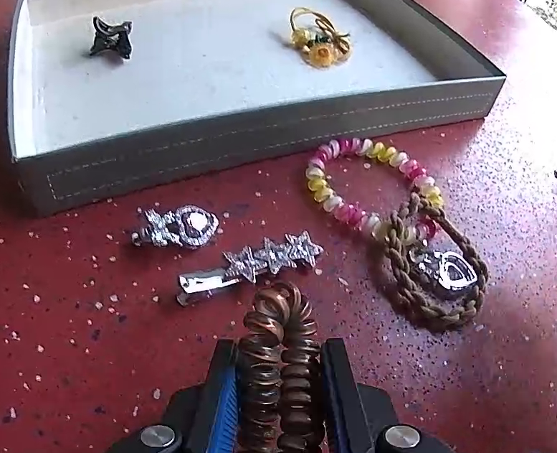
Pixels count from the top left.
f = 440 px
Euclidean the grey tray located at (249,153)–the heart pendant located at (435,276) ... 0.103 m
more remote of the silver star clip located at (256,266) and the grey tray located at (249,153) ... the grey tray
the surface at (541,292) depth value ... 0.195 m
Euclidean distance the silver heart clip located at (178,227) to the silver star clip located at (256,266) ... 0.036 m
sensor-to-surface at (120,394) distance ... 0.141 m
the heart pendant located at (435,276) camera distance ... 0.185 m
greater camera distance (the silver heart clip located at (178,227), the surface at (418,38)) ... the surface at (418,38)
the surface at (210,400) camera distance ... 0.086 m
